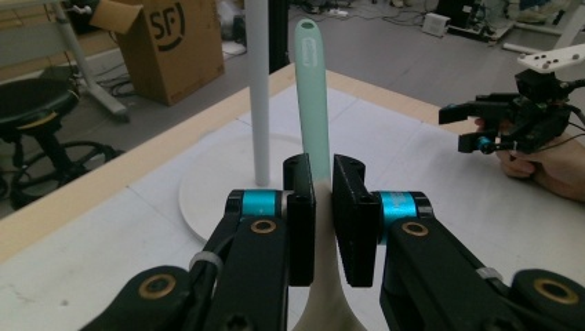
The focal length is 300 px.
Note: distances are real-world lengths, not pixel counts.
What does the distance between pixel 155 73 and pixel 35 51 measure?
547mm

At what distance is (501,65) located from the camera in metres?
2.31

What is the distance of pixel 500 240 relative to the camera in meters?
0.35

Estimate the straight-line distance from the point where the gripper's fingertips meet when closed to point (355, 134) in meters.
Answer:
0.40

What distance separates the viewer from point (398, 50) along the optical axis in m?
2.48

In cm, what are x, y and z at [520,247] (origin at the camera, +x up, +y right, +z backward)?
(-9.4, 26.1, -33.9)

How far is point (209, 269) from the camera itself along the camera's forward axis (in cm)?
5.9

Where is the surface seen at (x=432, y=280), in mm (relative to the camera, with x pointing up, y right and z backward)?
(-20, 24, -52)

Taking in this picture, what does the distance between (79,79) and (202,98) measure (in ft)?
2.67

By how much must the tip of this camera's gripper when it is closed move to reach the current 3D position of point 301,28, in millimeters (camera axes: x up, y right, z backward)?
(82, -5, -47)

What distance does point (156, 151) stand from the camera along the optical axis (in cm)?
46.7

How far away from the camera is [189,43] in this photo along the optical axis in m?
1.68

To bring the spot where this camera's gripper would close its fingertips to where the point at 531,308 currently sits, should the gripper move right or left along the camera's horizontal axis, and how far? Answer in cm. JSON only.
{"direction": "right", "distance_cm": 2.9}

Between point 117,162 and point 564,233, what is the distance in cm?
60.2

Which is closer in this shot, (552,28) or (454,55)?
(454,55)

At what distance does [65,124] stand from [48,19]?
517 millimetres

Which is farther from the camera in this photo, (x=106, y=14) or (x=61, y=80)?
(x=106, y=14)

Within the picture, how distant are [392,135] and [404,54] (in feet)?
7.32

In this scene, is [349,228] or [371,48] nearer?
[349,228]

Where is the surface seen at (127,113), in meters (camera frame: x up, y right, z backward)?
(0.277, -0.879, -1.588)

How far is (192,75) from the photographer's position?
178.9cm

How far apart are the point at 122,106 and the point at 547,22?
13.601ft

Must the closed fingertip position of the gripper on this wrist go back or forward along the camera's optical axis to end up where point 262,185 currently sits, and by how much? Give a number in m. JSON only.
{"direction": "forward", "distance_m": 0.268}

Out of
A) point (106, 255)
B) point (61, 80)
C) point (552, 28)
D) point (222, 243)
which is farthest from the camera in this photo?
point (552, 28)

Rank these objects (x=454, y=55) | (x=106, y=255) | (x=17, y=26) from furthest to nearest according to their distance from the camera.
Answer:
(x=454, y=55) > (x=17, y=26) > (x=106, y=255)

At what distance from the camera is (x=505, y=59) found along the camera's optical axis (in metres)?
2.39

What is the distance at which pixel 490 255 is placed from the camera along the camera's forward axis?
33.0 centimetres
